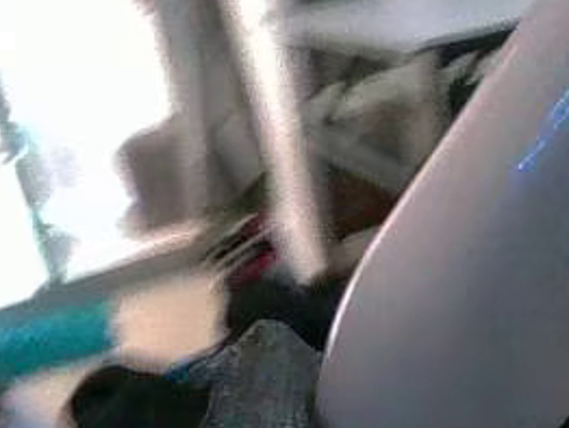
Operator: How far away does point x=528, y=55 sit from the point where this was shot (cm)? Just the number.
Robot: 7.0
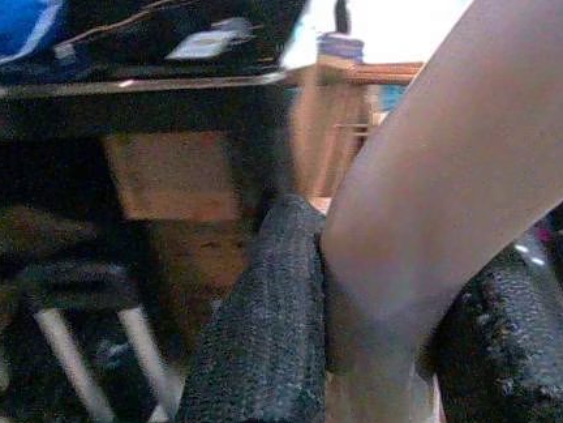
Operator: How far away does the pale handle at x=494, y=123 sit from the point where this was shot (cm)? Just the number.
Robot: 5.6
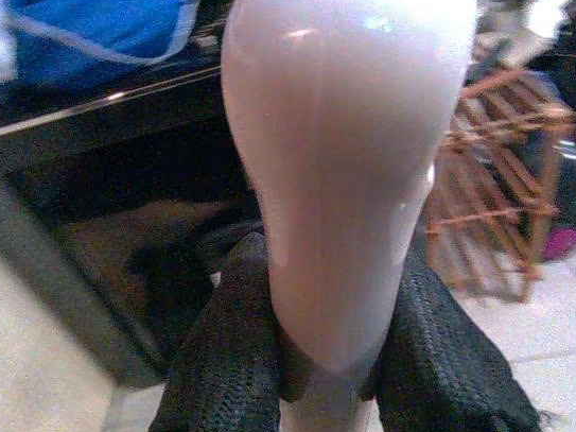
Operator: How far away does point x=40, y=42 sit from the point where this was shot (cm)? Just the number.
Robot: 55.4
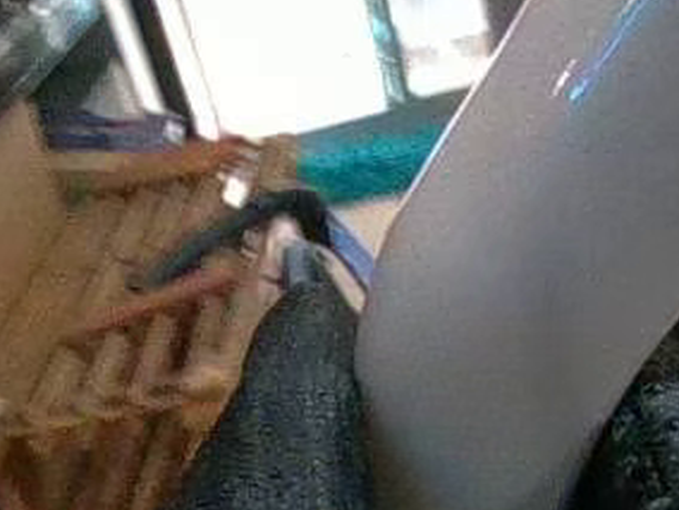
Operator: How far away does point x=285, y=377 sit from the point where this was shot (cm)? Just the number.
Robot: 7.6
